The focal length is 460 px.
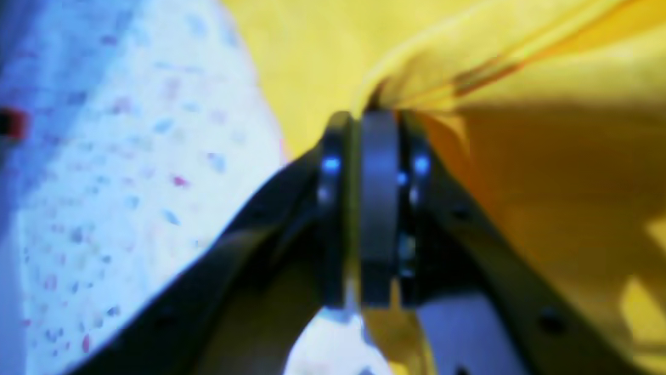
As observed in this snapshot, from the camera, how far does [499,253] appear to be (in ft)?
0.247

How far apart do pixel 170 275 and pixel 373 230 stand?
0.681 ft

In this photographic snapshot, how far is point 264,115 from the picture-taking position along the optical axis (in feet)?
0.734

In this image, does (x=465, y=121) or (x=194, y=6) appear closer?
(x=465, y=121)

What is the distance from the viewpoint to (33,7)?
1.642 feet

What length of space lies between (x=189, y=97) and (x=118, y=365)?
0.767ft

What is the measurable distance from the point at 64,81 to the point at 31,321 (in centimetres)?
21.2

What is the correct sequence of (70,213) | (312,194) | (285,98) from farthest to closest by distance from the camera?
(70,213), (285,98), (312,194)

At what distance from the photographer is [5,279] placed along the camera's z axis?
0.492 meters

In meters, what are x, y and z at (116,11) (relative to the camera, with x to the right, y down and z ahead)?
(-0.160, -0.132, 0.354)

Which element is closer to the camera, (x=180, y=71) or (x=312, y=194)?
(x=312, y=194)

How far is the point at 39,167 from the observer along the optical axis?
17.68 inches

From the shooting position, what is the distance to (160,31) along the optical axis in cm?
30.5

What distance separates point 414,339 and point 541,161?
74 millimetres

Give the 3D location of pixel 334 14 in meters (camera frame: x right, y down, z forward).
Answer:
(0.001, -0.073, 0.193)

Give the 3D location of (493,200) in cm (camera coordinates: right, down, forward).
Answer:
(4.6, 0.4, 12.9)

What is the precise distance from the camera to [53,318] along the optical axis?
1.290 feet

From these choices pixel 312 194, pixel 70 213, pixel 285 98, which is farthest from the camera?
pixel 70 213

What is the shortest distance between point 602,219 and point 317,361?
12.3 cm

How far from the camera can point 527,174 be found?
0.403 ft

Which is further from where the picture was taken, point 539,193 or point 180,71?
point 180,71

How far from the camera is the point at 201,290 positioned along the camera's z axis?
0.070 m

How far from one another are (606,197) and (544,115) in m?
0.026
